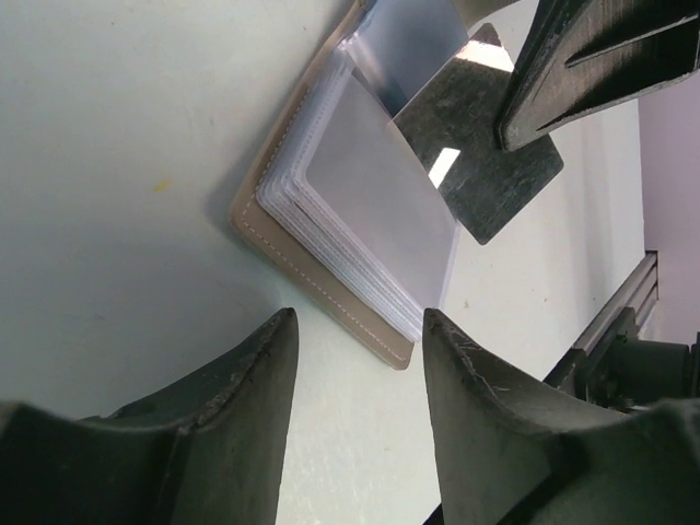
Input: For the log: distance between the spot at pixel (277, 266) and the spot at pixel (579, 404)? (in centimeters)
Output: 9.9
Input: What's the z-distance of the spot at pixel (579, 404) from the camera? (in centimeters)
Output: 7.5
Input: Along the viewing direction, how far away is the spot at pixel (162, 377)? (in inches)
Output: 4.8
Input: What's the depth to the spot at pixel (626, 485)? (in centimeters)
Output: 4.0
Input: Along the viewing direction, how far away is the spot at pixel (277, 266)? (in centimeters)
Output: 15.0
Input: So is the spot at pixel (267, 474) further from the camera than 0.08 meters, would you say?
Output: yep
